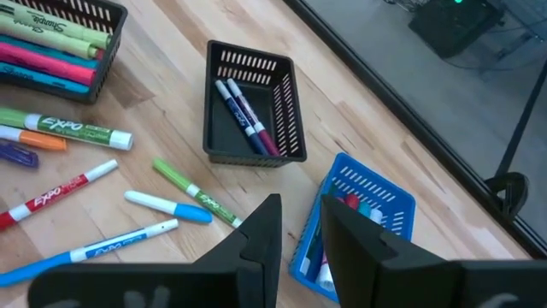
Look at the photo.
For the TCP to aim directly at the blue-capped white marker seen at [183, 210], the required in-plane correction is 10.3 cm to the left and 9.3 cm down.
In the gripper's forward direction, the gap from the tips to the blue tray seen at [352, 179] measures 21.5 cm.
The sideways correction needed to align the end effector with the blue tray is 8.5 cm to the right.
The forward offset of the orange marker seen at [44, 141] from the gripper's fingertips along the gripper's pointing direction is 15.4 cm.
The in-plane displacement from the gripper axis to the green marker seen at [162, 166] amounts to 13.0 cm to the left and 5.7 cm down.
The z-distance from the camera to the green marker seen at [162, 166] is 29.2 cm.
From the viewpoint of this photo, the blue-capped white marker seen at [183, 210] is 27.9 cm away.
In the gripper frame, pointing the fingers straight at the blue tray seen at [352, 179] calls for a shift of 8.5 cm to the right and 9.1 cm down.
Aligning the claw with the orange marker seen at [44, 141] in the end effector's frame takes 23.1 cm to the left and 2.3 cm down.
